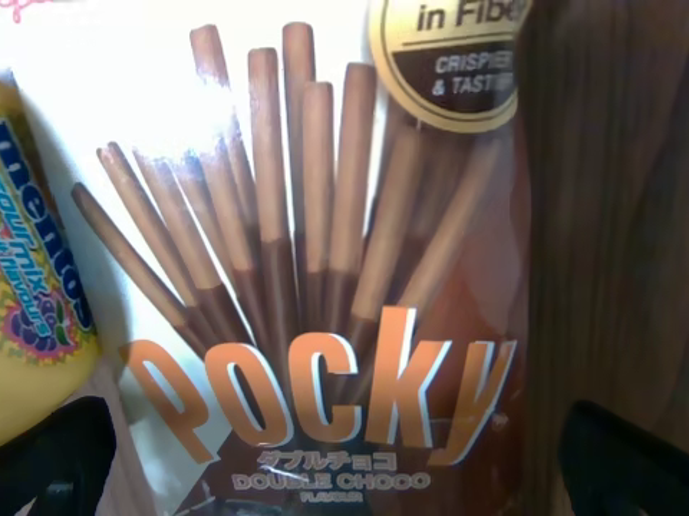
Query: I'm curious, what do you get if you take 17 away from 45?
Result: 28
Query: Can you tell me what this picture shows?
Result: It shows a close-up of a packet of chocolate-coated biscuit sticks, with a yellow sweet package beside it and dark gripper fingers at the lower edges.
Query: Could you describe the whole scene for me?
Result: A Pocky packet in double choco flavour fills most of the view, with a fan of chocolate-dipped sticks printed above its orange lettering. At the left edge is part of a yellow Mentos package, and dark brown wood-like surface shows on the right. Two dark gripper fingers poke in from the lower corners.
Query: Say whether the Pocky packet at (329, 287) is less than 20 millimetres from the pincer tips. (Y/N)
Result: N
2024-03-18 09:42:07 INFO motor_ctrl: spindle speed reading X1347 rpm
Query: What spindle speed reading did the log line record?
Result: The log recorded a spindle speed reading of X1347 rpm.
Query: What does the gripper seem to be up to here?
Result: Probably approaching a snack packet
